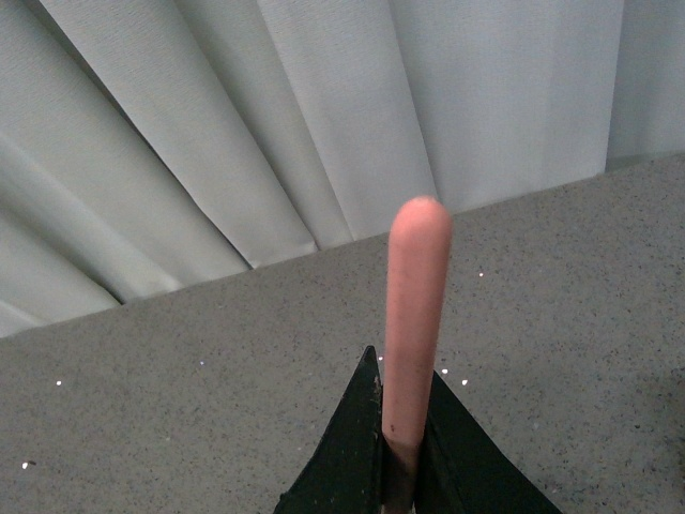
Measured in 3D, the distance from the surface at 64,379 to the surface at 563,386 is 20 inches.
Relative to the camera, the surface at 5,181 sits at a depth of 16 inches.
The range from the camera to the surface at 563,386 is 12 inches.
